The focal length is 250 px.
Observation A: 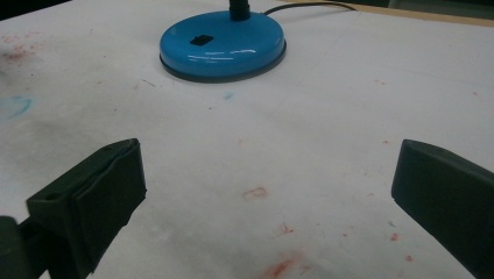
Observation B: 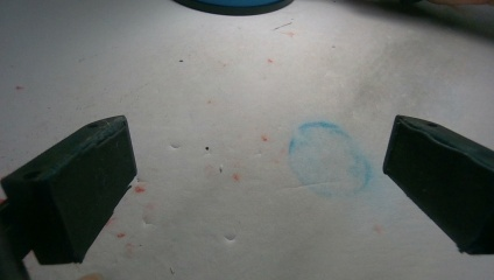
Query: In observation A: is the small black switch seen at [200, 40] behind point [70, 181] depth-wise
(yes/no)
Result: Yes.
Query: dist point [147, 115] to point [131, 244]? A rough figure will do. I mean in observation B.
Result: 70 millimetres.
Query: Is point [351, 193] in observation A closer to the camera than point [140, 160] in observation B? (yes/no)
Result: No.
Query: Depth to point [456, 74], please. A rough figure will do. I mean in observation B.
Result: 201 millimetres.
